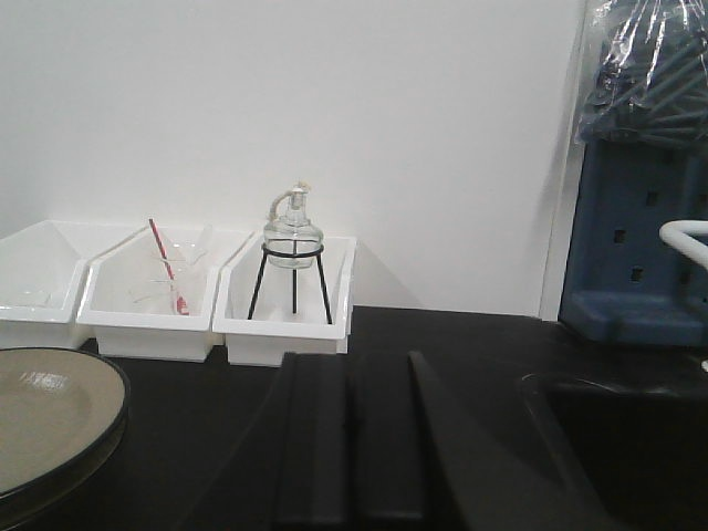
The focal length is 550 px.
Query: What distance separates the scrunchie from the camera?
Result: I don't see the scrunchie anywhere in the frame.
